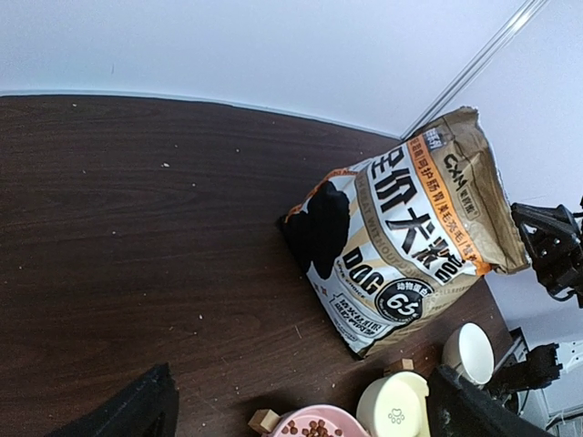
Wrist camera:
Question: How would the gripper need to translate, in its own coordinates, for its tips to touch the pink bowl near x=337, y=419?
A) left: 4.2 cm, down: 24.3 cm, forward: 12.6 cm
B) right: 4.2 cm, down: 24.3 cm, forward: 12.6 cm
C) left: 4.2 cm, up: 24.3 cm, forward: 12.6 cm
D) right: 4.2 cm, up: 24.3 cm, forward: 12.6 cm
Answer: B

